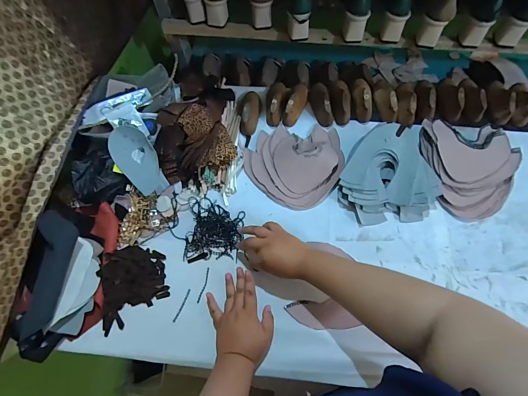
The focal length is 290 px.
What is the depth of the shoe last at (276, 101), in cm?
76.1
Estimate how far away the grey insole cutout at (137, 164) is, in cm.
64.8
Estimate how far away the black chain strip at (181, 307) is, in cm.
57.5
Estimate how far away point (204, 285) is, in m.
0.585
